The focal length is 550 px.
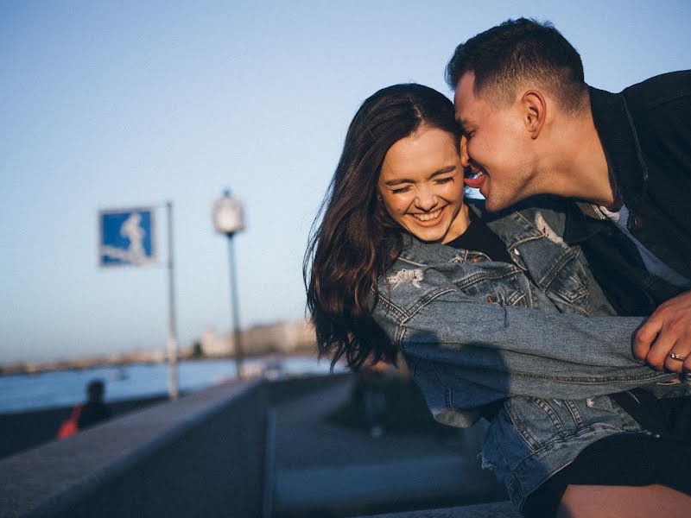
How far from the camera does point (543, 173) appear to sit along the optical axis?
81.6 inches

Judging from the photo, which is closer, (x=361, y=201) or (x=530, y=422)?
(x=530, y=422)

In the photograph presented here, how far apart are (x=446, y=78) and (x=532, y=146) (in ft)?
2.15

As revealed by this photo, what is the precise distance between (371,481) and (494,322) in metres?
5.62

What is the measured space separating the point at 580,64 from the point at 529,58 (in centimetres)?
21

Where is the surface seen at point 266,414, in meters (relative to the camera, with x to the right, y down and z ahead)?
(-1.36, 2.69, 9.57)

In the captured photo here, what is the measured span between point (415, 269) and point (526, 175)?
23.1 inches

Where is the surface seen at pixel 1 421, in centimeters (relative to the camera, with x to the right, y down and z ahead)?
(-494, 234, 796)

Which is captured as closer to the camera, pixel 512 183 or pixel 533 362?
pixel 533 362

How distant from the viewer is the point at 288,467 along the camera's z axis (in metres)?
9.14

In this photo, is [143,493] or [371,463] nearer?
[143,493]

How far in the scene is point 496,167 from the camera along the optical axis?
211 centimetres

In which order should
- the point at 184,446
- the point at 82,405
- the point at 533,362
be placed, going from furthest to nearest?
the point at 82,405 > the point at 184,446 > the point at 533,362

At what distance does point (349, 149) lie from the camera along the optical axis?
2.33m

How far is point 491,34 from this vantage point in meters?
2.30

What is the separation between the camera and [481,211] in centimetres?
250

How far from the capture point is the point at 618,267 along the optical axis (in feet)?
6.43

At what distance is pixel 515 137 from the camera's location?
2085 millimetres

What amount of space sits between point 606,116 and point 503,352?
90cm

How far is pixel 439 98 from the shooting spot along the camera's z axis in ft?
8.00

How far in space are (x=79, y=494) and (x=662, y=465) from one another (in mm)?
1433

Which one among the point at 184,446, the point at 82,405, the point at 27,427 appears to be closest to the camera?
the point at 184,446

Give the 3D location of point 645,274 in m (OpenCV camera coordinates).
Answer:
(1.00, 0.05, 1.85)
